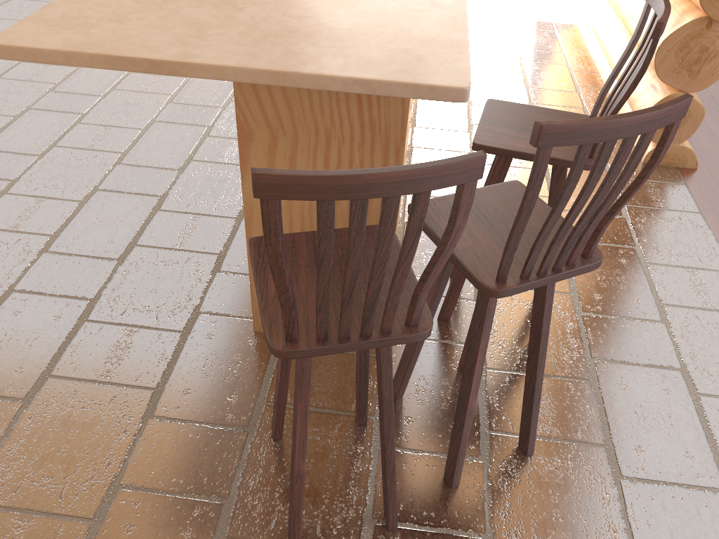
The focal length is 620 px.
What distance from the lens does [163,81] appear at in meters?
4.41

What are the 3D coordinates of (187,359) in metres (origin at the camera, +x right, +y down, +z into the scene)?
(-0.67, 0.35, 2.42)

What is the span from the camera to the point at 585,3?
5321 mm

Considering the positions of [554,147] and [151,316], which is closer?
[554,147]

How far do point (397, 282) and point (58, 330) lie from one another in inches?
71.1

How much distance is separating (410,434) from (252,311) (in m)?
0.79

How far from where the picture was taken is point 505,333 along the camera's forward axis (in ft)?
8.59

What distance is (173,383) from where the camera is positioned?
91.7 inches

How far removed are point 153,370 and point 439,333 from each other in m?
1.15

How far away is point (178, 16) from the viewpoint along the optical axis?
1.74 m

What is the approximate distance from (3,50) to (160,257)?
1.45m

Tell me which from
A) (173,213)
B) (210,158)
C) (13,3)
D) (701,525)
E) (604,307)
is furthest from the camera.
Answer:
(13,3)

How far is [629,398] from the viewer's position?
2378 millimetres

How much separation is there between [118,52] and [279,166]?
2.14 feet

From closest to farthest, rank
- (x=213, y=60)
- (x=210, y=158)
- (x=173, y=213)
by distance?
(x=213, y=60) < (x=173, y=213) < (x=210, y=158)

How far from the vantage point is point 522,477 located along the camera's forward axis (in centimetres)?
209

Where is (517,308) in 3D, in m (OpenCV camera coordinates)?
(0.69, 0.17, 2.74)

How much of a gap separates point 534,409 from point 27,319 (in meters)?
2.01

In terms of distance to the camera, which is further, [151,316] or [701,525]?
[151,316]

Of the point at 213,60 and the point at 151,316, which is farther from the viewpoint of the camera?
the point at 151,316

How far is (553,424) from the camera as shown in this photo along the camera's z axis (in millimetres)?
2267

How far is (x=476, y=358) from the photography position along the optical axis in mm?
1772

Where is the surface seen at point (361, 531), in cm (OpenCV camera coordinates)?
(1, 81, 192)
